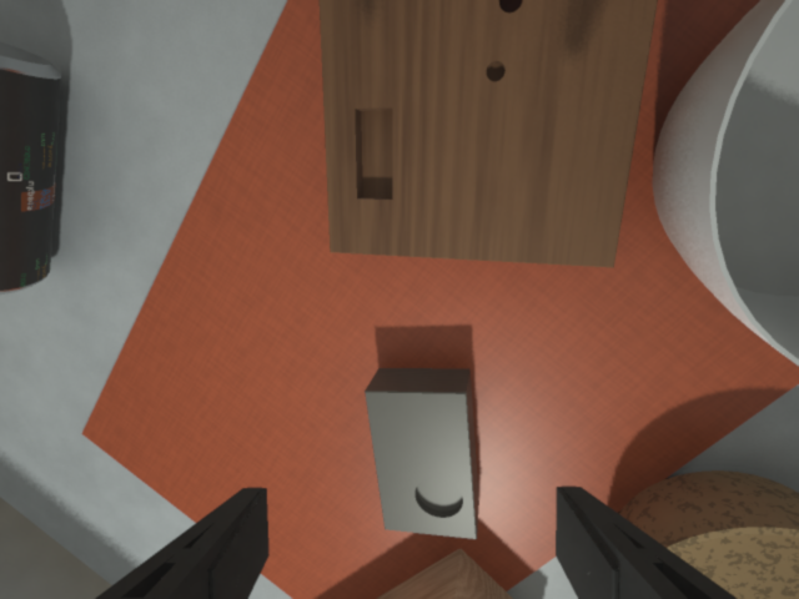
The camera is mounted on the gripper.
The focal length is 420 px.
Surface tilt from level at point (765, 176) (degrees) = 0
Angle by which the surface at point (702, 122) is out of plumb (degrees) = 4
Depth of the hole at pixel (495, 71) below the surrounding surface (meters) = 0.005
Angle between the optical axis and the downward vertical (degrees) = 22
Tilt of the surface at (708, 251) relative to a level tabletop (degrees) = 88
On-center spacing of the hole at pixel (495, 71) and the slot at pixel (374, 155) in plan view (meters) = 0.056
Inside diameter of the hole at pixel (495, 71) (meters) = 0.007
